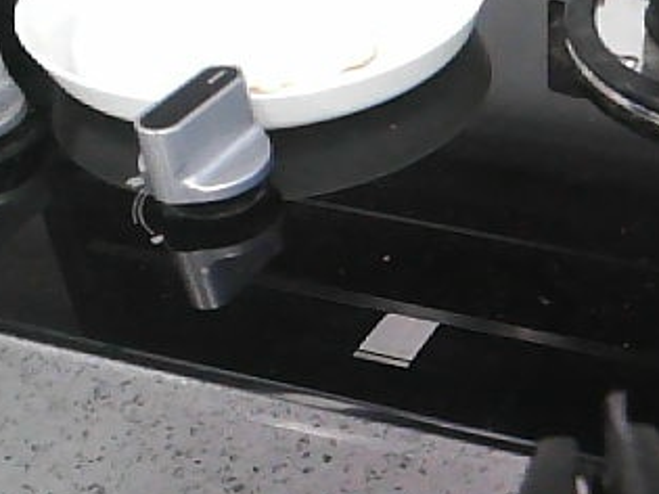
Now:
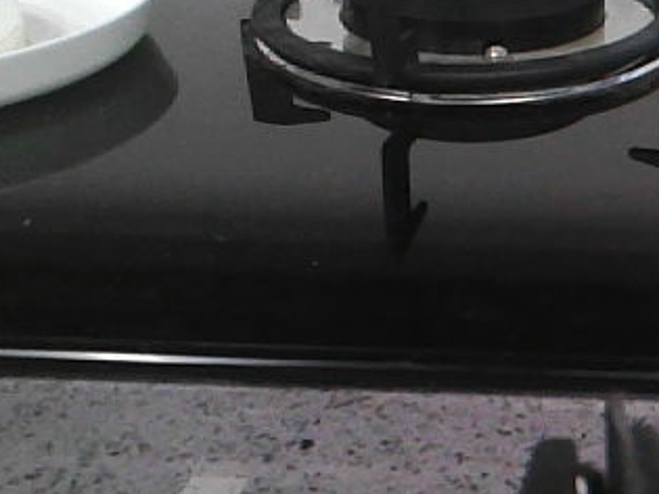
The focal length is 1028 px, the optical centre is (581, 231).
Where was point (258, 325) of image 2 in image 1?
[579, 410]
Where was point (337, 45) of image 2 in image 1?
[643, 61]
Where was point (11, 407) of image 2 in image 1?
[385, 460]
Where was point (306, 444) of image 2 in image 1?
out of view
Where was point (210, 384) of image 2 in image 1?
hidden
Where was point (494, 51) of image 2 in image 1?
out of view
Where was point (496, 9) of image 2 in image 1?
out of view
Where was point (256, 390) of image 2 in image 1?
hidden
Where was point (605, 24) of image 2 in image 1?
out of view
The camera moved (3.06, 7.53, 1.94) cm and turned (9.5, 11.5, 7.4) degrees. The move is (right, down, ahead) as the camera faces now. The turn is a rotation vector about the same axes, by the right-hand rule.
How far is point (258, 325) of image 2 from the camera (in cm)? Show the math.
In image 1: (579, 410)
Lens distortion: small
Without the rotation = (579, 410) rotated by (-9.5, -11.5, -7.4) degrees = (401, 610)
Parallax in y = 610 - 325 = 285 px
Pixels from centre = 610 - 231 = 379 px
Depth = (focal length * move down - pixels from centre * move ahead) / parallax = (1028 * 7.53 - 379 * 1.94) / 285 = (7740.84 - 735.26) / 285 = 7005.58 / 285 = 24.6 cm
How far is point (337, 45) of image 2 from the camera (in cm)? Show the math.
In image 1: (643, 61)
Lens distortion: small
Without the rotation = (643, 61) rotated by (-9.5, -11.5, -7.4) degrees = (425, 239)
Parallax in y = 239 - 45 = 194 px
Pixels from centre = 239 - 231 = 8 px
Depth = (focal length * move down - pixels from centre * move ahead) / parallax = (1028 * 7.53 - 8 * 1.94) / 194 = (7740.84 - 15.52) / 194 = 7725.32 / 194 = 39.8 cm
